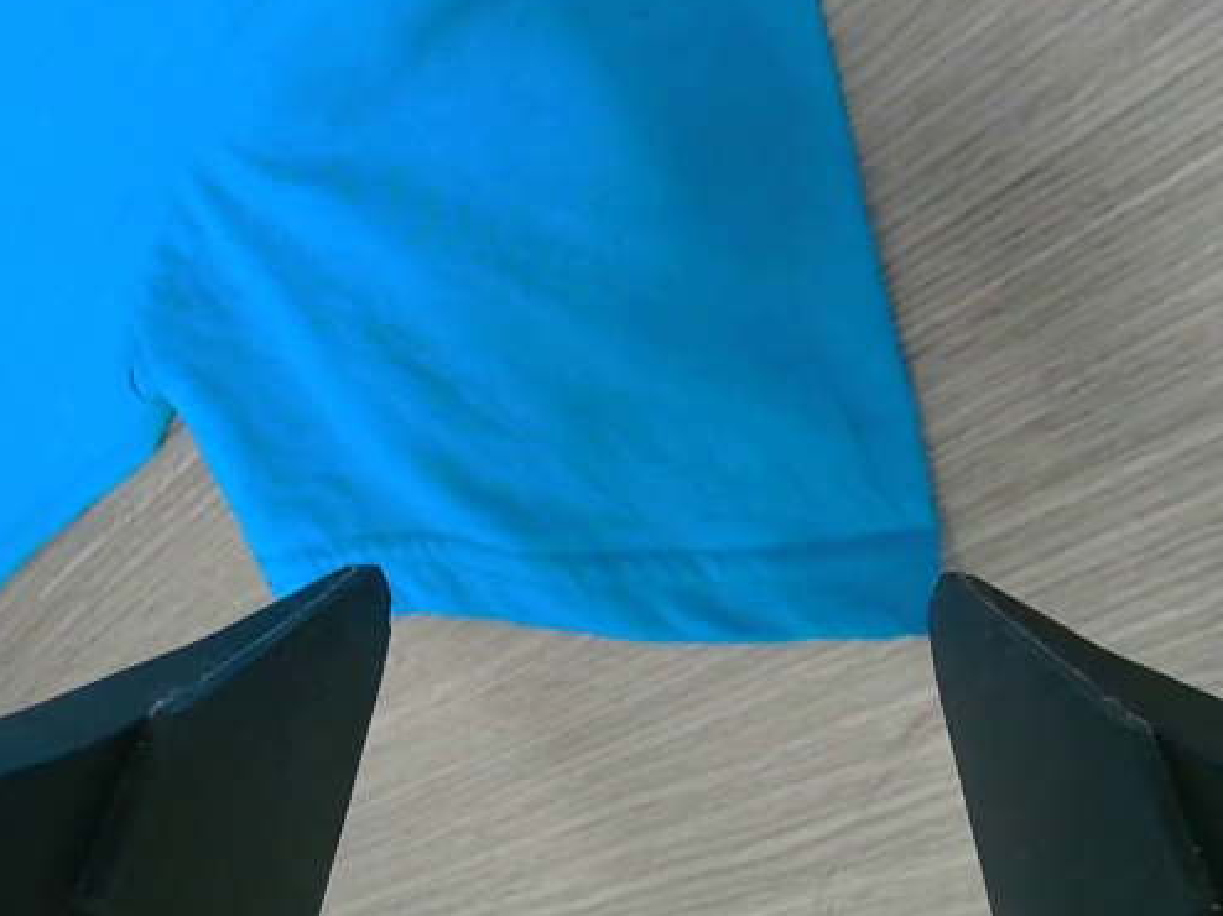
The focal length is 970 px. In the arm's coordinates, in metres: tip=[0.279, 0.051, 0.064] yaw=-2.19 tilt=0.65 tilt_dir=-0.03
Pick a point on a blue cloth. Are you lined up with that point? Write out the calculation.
Blue cloth: pixel (456, 196)
Where the gripper would land if it went straight down: (752, 497)
Error right in the image ≈ -0.062 m
Error up in the image ≈ 0.055 m
Image right, in the arm's axes = (cos(yaw), sin(yaw)) = (cos(-2.19), sin(-2.19)) = (-0.580, -0.814)
Image up, in the arm's axes = (-sin(yaw), cos(yaw)) = (0.814, -0.580)
Move = error right × image right + error up × image up = -0.062 × (-0.580, -0.814) + 0.055 × (0.814, -0.580) = (0.081, 0.019) m
Goal = tip + move = (0.279, 0.051) + (0.081, 0.019) = (0.360, 0.070) m
Distance to move = √(0.081² + 0.019²) = 0.083 m
Lined up (within 0.02 m)? 0.083 ≥ 0.02, so no
